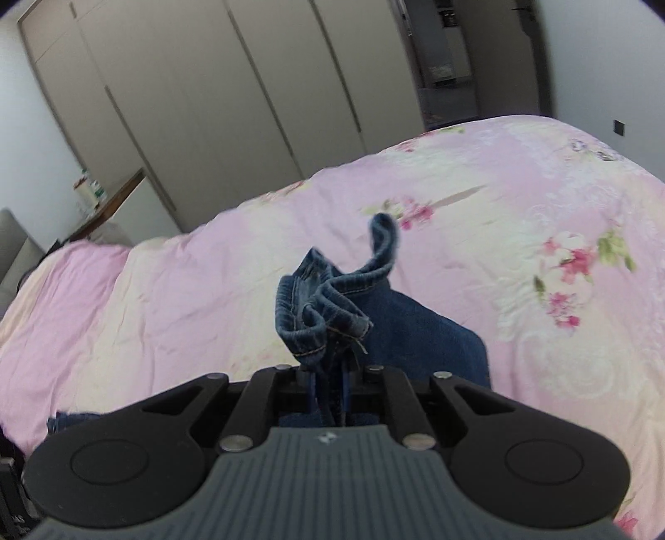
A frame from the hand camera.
(1) Distance between pixel (314, 57) and pixel (370, 168) please
I need it in metres.
Solution: roughly 1.186 m
(2) Tell me the distance from the viewpoint to pixel (129, 56). I need it in metres.
Solution: roughly 1.158 m
(3) Nearer to camera: pixel (125, 367), or pixel (551, 305)?
Solution: pixel (551, 305)
(4) how far between pixel (395, 187) and pixel (125, 367)
I need it in metres.
Solution: roughly 0.667 m
